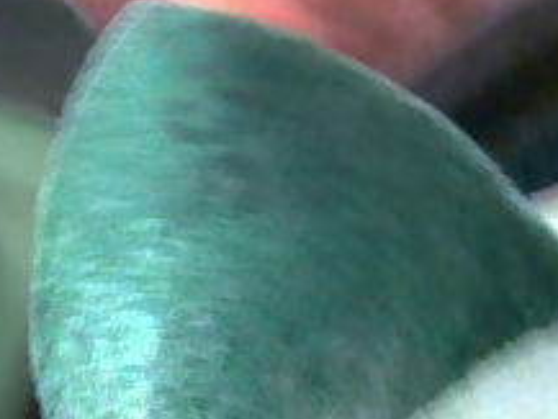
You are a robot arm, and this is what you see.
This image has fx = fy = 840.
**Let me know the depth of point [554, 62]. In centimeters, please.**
17.2 centimeters

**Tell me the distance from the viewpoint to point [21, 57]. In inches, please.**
6.5 inches

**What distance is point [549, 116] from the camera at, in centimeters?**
16.8 centimeters

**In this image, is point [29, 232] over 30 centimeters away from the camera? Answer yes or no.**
no

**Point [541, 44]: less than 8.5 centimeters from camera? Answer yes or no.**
no

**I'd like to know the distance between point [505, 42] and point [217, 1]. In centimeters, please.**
5.7 centimeters

